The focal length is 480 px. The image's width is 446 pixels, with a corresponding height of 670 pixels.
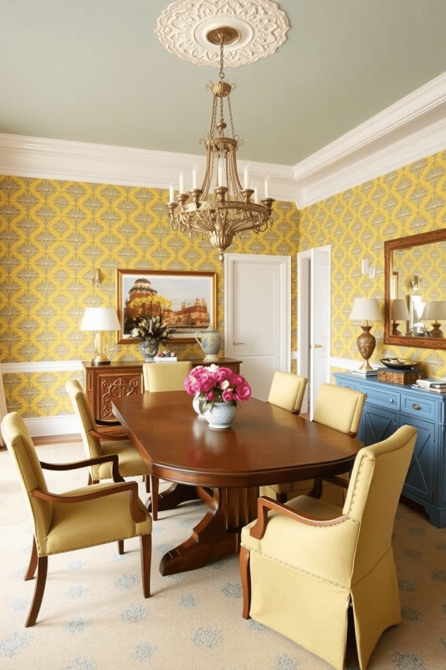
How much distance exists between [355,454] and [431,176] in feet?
9.47

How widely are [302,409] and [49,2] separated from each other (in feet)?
17.2

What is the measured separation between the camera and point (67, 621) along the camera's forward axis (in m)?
2.24

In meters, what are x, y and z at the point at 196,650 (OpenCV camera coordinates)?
(-0.11, 1.34, 2.04)

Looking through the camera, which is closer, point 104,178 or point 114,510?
point 114,510

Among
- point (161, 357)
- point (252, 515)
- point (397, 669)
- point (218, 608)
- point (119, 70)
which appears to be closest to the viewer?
point (397, 669)

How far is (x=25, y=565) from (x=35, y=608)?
0.63m

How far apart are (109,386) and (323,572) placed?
359 cm

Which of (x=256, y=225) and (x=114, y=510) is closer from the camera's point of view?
(x=114, y=510)

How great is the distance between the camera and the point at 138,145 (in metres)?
5.18

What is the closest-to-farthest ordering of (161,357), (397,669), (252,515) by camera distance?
(397,669)
(252,515)
(161,357)

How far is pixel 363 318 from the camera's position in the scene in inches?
179

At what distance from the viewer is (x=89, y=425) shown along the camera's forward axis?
3.06 m

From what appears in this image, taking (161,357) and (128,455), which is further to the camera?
(161,357)

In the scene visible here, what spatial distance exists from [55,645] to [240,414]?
1.66 metres

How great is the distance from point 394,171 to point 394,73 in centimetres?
119

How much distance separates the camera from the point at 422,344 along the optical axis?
4.16 meters

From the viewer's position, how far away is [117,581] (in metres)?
2.57

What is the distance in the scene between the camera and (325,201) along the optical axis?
5.79m

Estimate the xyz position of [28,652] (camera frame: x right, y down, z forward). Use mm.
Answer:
(-828, 1345, 2029)

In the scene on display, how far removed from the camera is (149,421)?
304cm

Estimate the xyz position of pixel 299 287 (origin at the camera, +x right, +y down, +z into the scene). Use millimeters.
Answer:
(1036, -635, 6457)

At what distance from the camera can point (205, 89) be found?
3.84 metres
